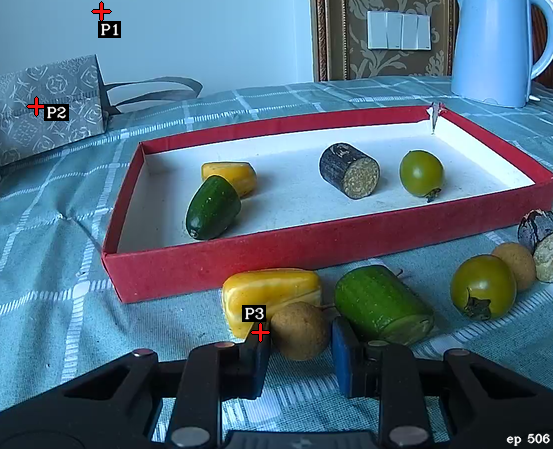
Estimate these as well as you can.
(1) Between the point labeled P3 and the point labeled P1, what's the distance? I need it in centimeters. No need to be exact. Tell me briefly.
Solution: My estimate is 75 cm.
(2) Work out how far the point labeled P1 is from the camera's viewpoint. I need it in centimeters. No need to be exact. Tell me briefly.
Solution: Maybe 60 cm.
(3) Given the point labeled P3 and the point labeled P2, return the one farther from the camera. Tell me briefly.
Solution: The point labeled P2 is the more distant one.
